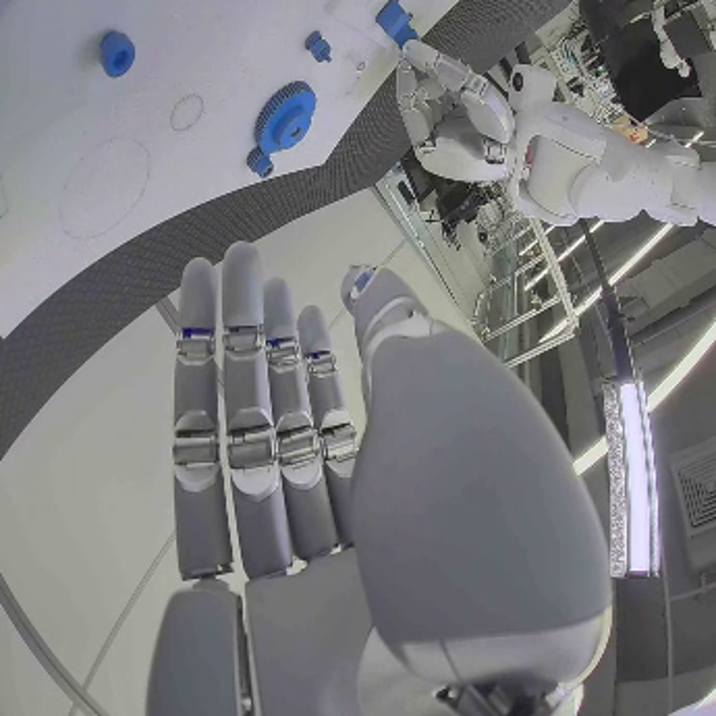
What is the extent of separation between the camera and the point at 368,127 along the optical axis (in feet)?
1.292

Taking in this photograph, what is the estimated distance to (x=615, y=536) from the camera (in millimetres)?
356

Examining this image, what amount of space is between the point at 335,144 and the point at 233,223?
0.169 m

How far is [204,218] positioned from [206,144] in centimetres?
9.4

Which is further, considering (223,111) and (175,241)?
(175,241)

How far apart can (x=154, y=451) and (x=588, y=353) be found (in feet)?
9.633

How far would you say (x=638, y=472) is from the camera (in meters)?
0.376

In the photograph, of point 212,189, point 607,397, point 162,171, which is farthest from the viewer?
point 607,397

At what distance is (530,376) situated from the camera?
211.0 centimetres

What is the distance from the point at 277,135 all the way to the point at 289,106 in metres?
0.024

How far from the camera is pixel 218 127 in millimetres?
176

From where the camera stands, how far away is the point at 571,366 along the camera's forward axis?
1.966m

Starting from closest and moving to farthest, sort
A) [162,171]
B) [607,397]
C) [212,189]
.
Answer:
[162,171], [212,189], [607,397]

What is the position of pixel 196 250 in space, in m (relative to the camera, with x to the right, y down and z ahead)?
(-0.192, -0.102, 0.295)

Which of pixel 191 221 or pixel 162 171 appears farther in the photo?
pixel 191 221

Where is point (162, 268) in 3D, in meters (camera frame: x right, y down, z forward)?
(-0.211, -0.078, 0.259)

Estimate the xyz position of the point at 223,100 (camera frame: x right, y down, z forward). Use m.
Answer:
(-0.098, -0.145, 0.157)

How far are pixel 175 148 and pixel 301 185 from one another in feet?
0.879

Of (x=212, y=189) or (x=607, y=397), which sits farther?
(x=607, y=397)

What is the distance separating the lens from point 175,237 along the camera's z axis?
9.51 inches

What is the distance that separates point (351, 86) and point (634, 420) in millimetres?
721

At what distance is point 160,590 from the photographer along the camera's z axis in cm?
78.2

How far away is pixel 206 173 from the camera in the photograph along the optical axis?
20.7 centimetres
